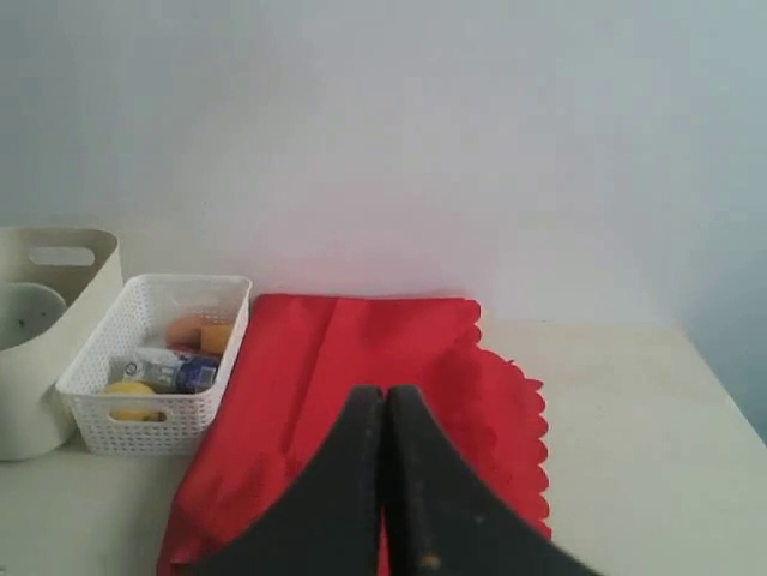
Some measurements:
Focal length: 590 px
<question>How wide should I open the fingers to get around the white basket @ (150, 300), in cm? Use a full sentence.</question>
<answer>The real-world width of the white basket @ (150, 300) is close to 15.6 cm.</answer>
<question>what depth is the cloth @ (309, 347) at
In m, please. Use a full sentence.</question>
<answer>The cloth @ (309, 347) appears at a camera distance of 0.717 m.</answer>
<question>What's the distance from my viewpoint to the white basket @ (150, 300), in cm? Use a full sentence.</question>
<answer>The range from the camera to the white basket @ (150, 300) is 73.6 cm.</answer>
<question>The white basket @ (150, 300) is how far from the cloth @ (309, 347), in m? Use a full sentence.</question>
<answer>Going straight from the cloth @ (309, 347) to the white basket @ (150, 300) covers 0.208 m.</answer>
